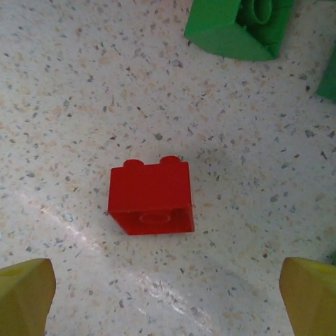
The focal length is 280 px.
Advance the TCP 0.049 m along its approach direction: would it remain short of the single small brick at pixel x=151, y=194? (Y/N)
N
